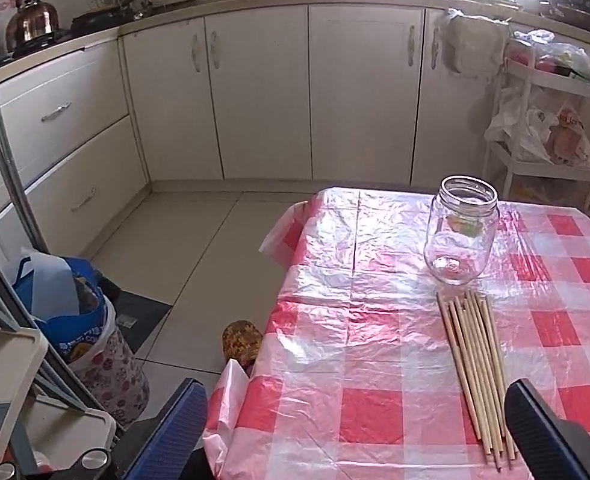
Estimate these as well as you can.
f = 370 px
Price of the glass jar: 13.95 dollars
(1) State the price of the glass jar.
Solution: The glass jar costs 13.95 dollars.
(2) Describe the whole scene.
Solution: A table with a shiny red-and-white checked cover stands in a kitchen, with an empty glass jar and a bunch of thin wooden sticks on it. Behind it are pale cabinets along the walls, a tiled floor and a white shelf rack holding plastic bags. Dark gripper fingers show at the bottom edge of the picture.
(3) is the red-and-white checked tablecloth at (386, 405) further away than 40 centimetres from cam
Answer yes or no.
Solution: no
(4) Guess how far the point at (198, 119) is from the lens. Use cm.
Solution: 137.0
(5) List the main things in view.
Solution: Glass jar, wooden sticks, checked table cover, cabinets, shelf rack, plastic bags, kettle, gripper fingers
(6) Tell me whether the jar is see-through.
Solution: Yes, it is.
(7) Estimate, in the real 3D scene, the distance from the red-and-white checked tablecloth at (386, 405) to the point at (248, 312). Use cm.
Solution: 73.9
